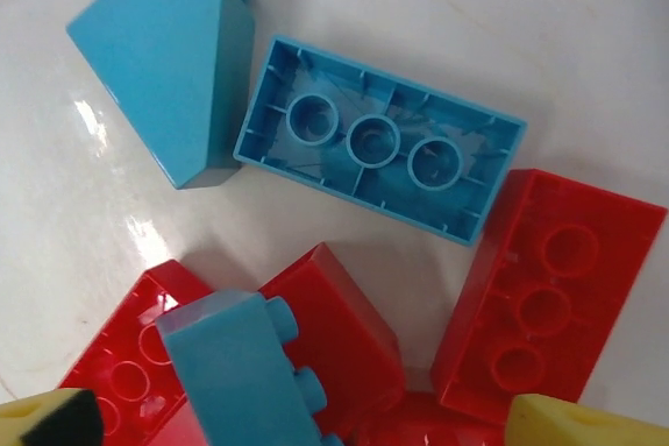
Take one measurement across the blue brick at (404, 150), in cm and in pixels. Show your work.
Real size ≈ 6.3 cm
Edges: (254, 96), (500, 185)
Apparent size = √((500 - 254)² + (185 - 96)²) = 262 px
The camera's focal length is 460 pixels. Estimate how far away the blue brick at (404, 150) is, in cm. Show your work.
Distance from the camera = focal length · real size / apparent size = 460 · 6.3 / 262 = 11.1 cm
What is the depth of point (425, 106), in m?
0.114
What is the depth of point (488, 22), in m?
0.123
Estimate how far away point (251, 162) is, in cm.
11.5
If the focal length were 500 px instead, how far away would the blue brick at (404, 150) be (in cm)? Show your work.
Distance from the camera = focal length · real size / apparent size = 500 · 6.3 / 262 = 12.0 cm
